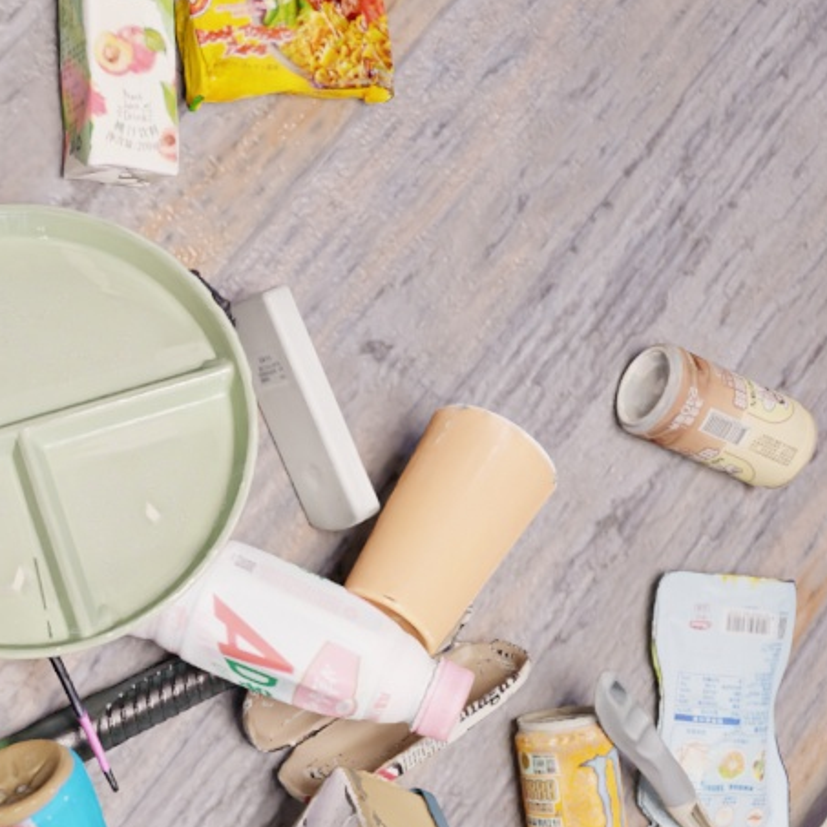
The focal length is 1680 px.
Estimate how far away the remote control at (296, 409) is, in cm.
90.8
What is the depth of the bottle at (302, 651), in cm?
85.3
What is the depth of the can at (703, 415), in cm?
102.7
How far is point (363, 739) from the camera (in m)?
0.88
